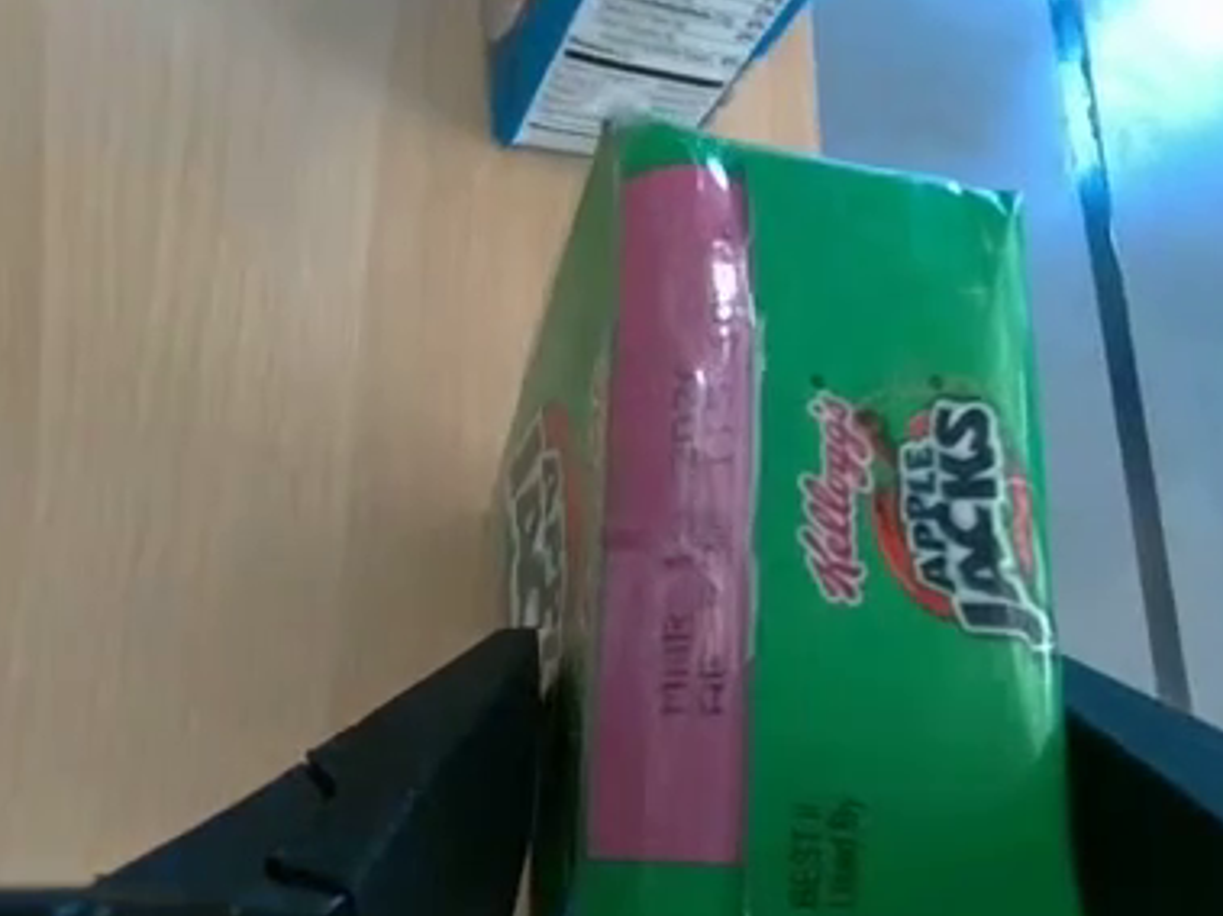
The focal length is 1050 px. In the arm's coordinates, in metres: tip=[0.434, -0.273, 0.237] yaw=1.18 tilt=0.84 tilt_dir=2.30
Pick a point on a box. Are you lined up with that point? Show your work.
Box: at (769, 498)
Spot straight below the gripper: (766, 664)
Gap right in the image ≈ -0.015 m
Gap up in the image ≈ 0.007 m
Image right, in the arm's axes = (cos(yaw), sin(yaw)) = (cos(1.18), sin(1.18)) = (0.381, 0.925)
Image up, in the arm's axes = (-sin(yaw), cos(yaw)) = (-0.925, 0.381)
Move = gap right × image right + gap up × image up = -0.015 × (0.381, 0.925) + 0.007 × (-0.925, 0.381) = (-0.012, -0.011) m
Target = tip + move = (0.434, -0.273) + (-0.012, -0.011) = (0.422, -0.284) m
Length of the move = √((-0.012)² + (-0.011)²) = 0.016 m
Lined up (within 0.02 m)? 0.016 < 0.02, so yes
